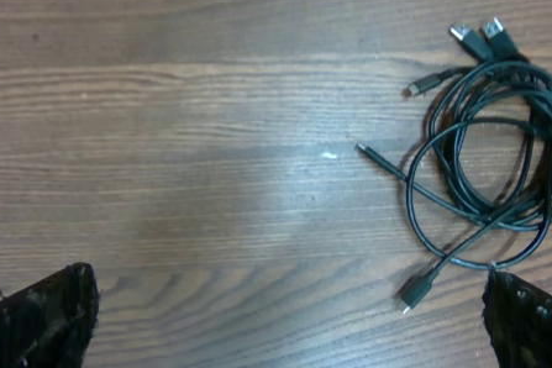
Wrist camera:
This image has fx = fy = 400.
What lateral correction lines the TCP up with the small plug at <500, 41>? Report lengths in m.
Right: 0.168 m
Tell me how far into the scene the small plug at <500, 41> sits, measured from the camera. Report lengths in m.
0.330 m
